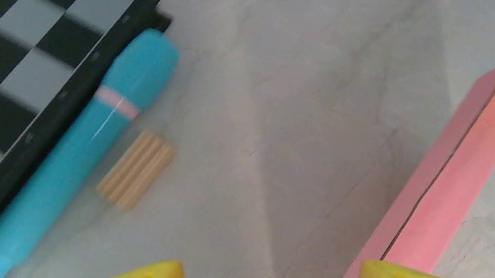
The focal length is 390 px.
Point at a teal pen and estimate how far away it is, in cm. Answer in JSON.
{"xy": [74, 182], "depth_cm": 29.1}
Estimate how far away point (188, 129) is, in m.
0.334
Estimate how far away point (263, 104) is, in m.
0.346
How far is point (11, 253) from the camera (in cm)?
27.1
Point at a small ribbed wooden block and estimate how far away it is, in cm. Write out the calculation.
Pixel: (136, 170)
Edges: (109, 202), (163, 139)
Apparent size = √((163 - 109)² + (202 - 139)²) = 83 px
True size ≈ 6.2 cm
Distance = focal length × true size / apparent size = 390 × 6.2 / 83 = 29.1 cm
